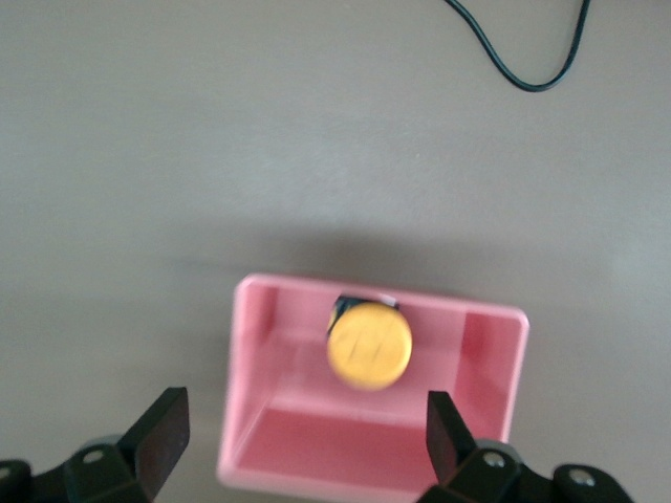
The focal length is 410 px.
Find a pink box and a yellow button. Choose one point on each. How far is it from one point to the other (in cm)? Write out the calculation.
Pink box: at (308, 435), depth ≈ 26.1 cm
Yellow button: at (371, 340), depth ≈ 19.7 cm
Offset in the image plane ≈ 8.3 cm
Depth offset = 26.1 - 19.7 = 6.4 cm
Distance = √(offset in the image plane² + depth offset²) = √(8.3² + 6.4²) = 10.5 cm
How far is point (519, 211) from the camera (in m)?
0.269
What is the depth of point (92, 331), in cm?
28.1
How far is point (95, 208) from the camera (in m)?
0.273
